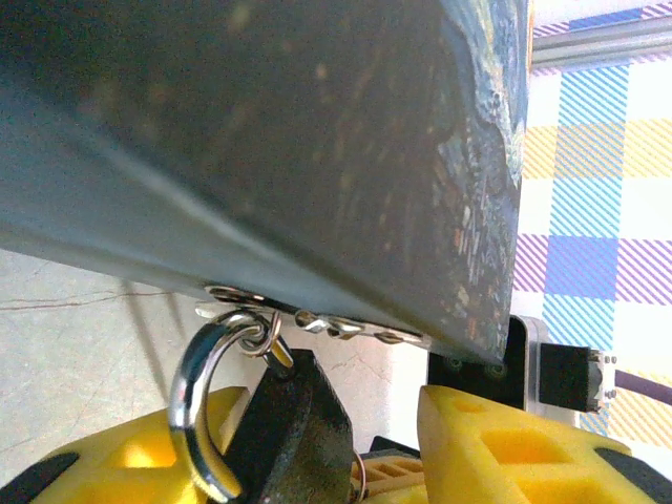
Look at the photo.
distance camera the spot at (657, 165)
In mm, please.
565 mm or so.
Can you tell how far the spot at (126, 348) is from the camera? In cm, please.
Somewhere near 9.8 cm.
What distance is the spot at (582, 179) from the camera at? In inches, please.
Depth: 23.8 in.
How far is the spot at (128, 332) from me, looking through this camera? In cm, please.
9.8 cm, roughly.
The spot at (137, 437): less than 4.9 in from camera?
yep
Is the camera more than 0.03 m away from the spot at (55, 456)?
yep
